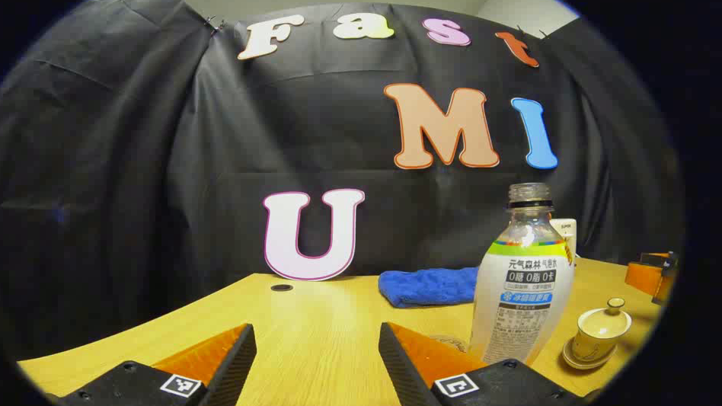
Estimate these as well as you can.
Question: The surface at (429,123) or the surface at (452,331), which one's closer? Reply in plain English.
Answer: Going with the surface at (452,331).

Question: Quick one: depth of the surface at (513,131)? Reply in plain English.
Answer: I'd say 68.9cm.

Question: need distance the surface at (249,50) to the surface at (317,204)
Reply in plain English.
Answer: Roughly 72.8cm.

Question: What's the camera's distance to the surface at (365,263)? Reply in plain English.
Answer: Around 66.6cm.

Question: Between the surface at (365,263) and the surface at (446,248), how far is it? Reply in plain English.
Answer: It's about 25.2cm.

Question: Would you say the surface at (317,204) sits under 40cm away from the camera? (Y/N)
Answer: N

